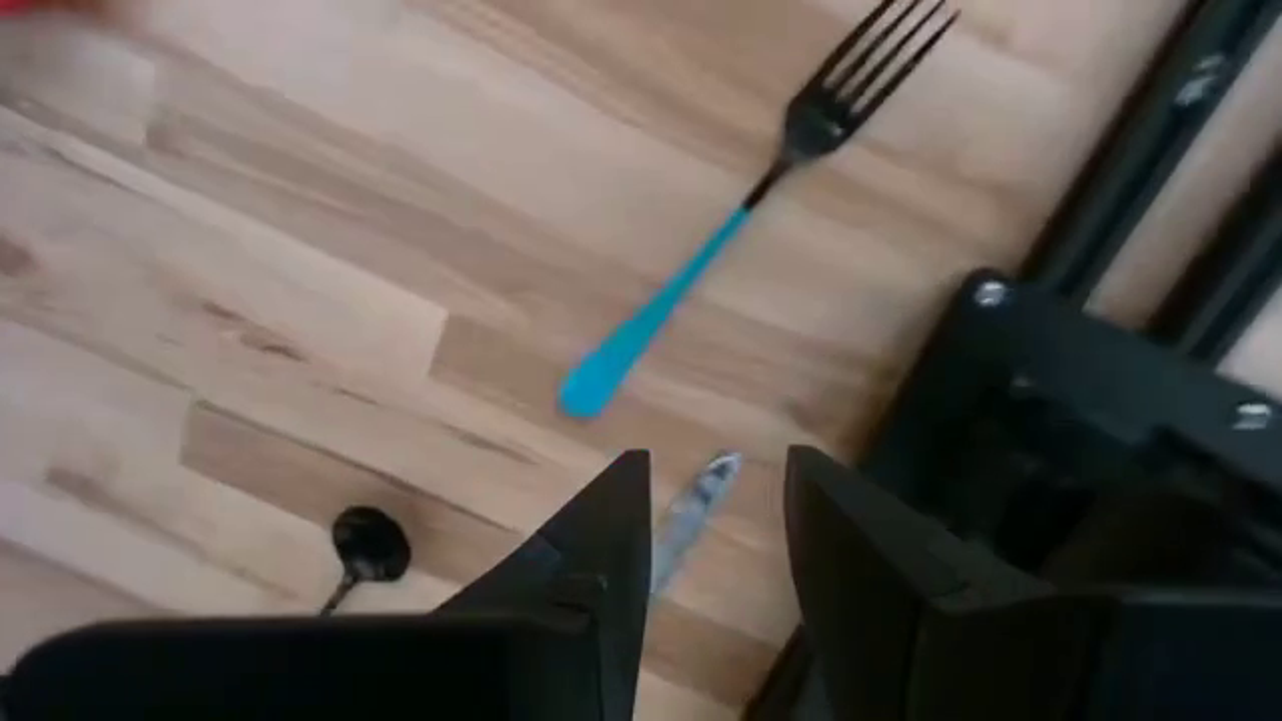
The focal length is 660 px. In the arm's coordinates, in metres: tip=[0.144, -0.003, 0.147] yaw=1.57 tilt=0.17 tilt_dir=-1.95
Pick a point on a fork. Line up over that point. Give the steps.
Fork: pixel (700, 271)
Spot straight below the gripper: (740, 293)
Gap right in the picture: about -0.016 m
Gap up in the picture: about 0.009 m
Picture right, in the arm's axes = (cos(yaw), sin(yaw)) = (cos(1.57), sin(1.57)) = (0.001, 1.000)
Picture up, in the arm's axes = (-sin(yaw), cos(yaw)) = (-1.000, 0.001)
Move = gap right * picture right + gap up * picture up = -0.016 * (0.001, 1.000) + 0.009 * (-1.000, 0.001) = (-0.009, -0.016) m
Goal = tip + move = (0.144, -0.003) + (-0.009, -0.016) = (0.135, -0.019) m
Length of the move = sqrt((-0.009)^2 + (-0.016)^2) = 0.018 m
Already lined up (within 0.02 m)? 0.018 < 0.02, so yes
